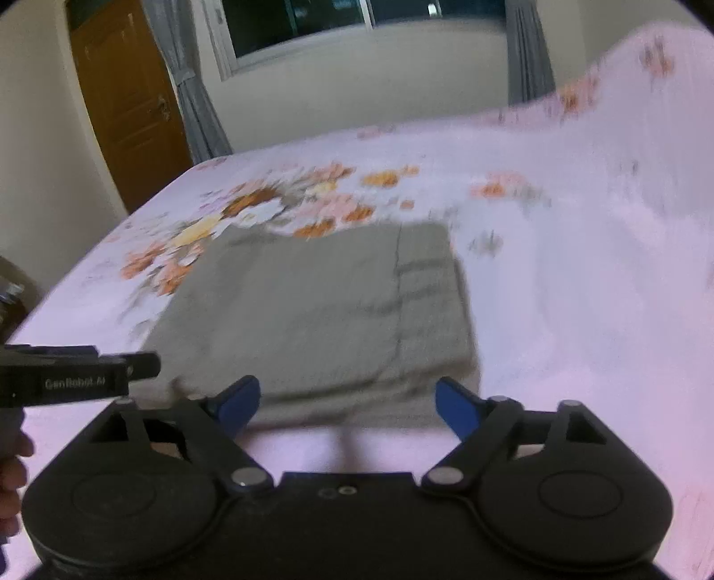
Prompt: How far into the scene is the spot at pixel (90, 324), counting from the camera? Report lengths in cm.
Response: about 36.1 centimetres

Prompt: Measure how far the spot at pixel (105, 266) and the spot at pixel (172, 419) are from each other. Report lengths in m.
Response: about 0.612 metres

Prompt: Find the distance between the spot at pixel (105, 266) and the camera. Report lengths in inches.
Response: about 20.0 inches

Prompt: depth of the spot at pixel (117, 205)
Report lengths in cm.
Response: about 214.1 centimetres

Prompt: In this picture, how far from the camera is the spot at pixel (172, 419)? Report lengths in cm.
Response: about 7.7 centimetres

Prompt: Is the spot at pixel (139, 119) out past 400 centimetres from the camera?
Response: no

